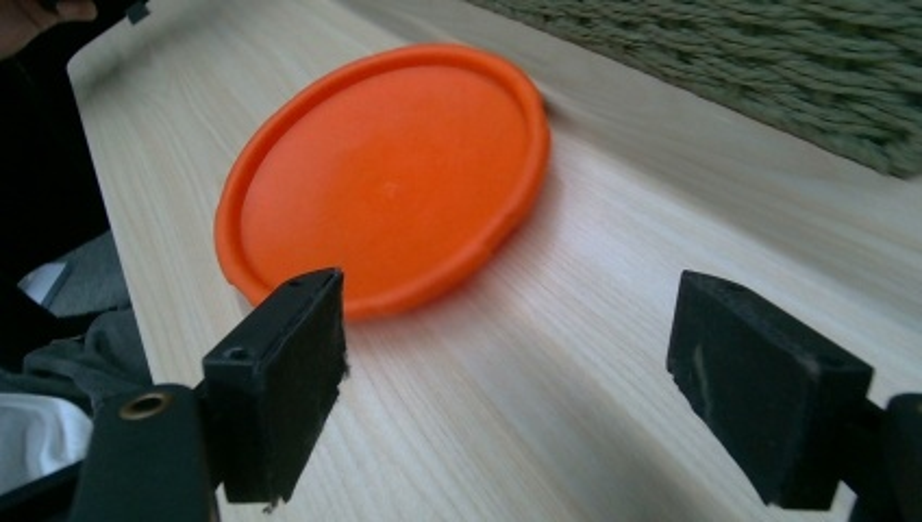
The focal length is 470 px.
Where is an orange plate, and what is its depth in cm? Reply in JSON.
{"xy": [385, 179], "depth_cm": 21.8}
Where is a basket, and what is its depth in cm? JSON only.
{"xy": [807, 64], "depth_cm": 14.4}
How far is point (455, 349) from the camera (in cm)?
16.8
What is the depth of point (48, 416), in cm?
30.3
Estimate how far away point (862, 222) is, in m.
0.143
